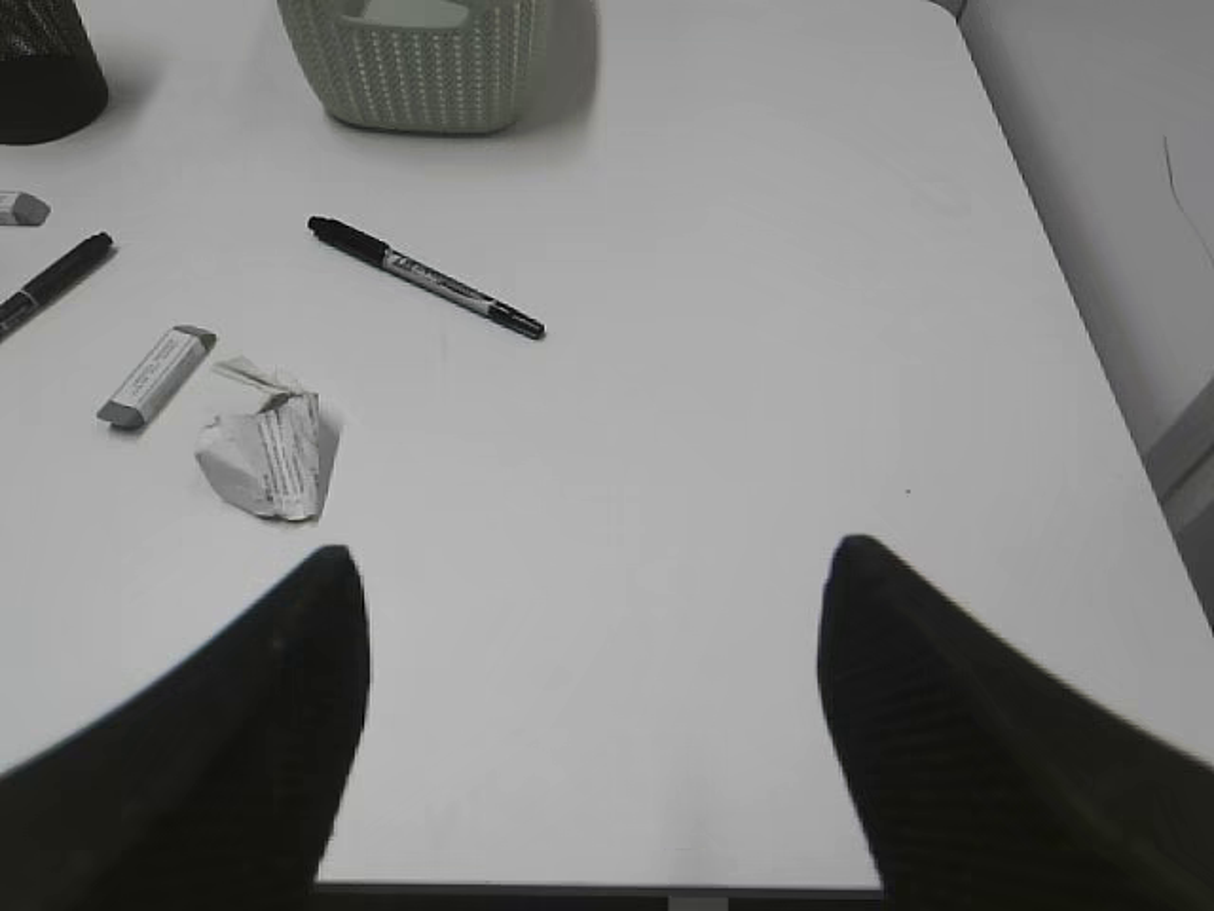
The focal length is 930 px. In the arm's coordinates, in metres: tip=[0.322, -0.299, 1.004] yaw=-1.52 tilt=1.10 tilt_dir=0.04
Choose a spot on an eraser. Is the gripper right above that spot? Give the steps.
Eraser: at (183, 346)
Where the gripper would land: below the image
Gap right in the image ≈ -0.176 m
Gap up in the image ≈ 0.236 m
Image right, in the arm's axes = (cos(yaw), sin(yaw)) = (cos(-1.52), sin(-1.52)) = (0.051, -0.999)
Image up, in the arm's axes = (-sin(yaw), cos(yaw)) = (0.999, 0.051)
Move = gap right · image right + gap up · image up = -0.176 · (0.051, -0.999) + 0.236 · (0.999, 0.051) = (0.227, 0.188) m
New position = tip + move = (0.322, -0.299) + (0.227, 0.188) = (0.549, -0.111) m
Distance to move = √(0.227² + 0.188²) = 0.295 m
Lined up (within 0.02 m)? 0.295 ≥ 0.02, so no
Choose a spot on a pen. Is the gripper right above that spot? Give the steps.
Pen: at (338, 236)
Where the gripper would land: below the image
Gap right in the image ≈ -0.121 m
Gap up in the image ≈ 0.316 m
Image right, in the arm's axes = (cos(yaw), sin(yaw)) = (cos(-1.52), sin(-1.52)) = (0.051, -0.999)
Image up, in the arm's axes = (-sin(yaw), cos(yaw)) = (0.999, 0.051)
Move = gap right · image right + gap up · image up = -0.121 · (0.051, -0.999) + 0.316 · (0.999, 0.051) = (0.310, 0.137) m
New position = tip + move = (0.322, -0.299) + (0.310, 0.137) = (0.632, -0.162) m
Distance to move = √(0.310² + 0.137²) = 0.339 m
Lined up (within 0.02 m)? 0.339 ≥ 0.02, so no
